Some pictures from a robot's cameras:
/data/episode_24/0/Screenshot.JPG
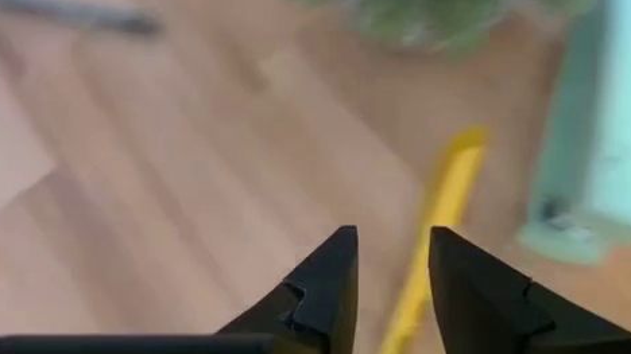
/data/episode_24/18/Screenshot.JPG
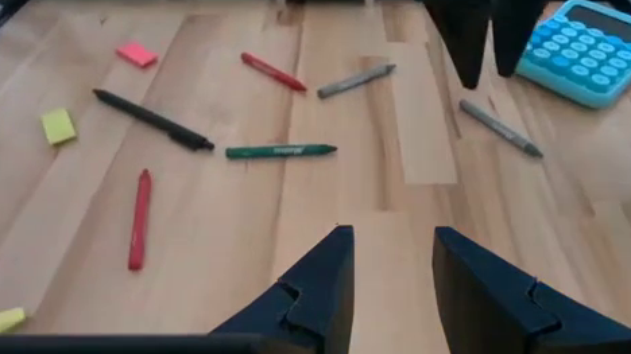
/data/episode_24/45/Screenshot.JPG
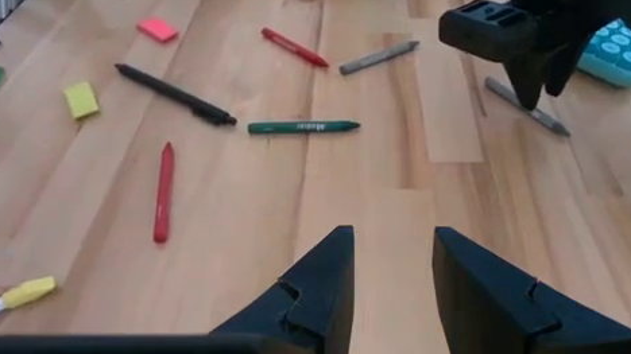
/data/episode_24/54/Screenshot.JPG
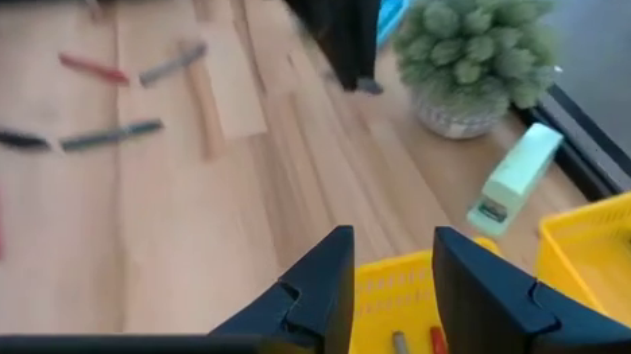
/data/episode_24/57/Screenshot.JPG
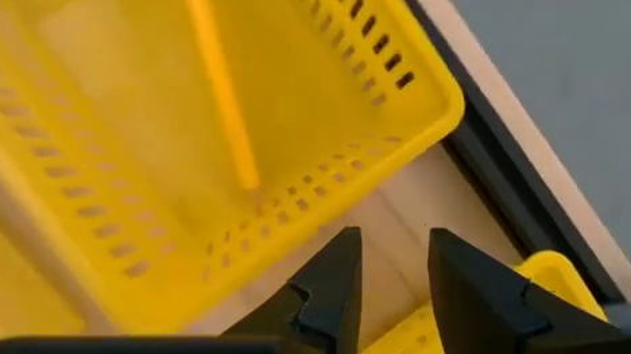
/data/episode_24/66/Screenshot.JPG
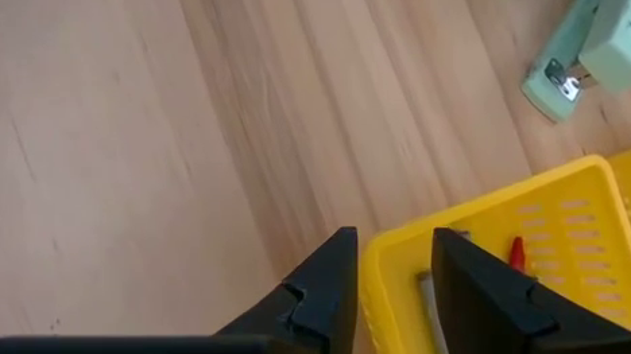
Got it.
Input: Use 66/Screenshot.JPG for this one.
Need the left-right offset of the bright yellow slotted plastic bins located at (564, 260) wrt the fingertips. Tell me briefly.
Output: Around 3.4 in to the right.
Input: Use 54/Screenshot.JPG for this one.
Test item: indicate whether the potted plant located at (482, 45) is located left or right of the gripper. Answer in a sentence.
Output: I'm going with right.
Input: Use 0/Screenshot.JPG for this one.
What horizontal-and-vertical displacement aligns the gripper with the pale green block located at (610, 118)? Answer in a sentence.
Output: That's 2.8 in to the right and 0.8 in up.
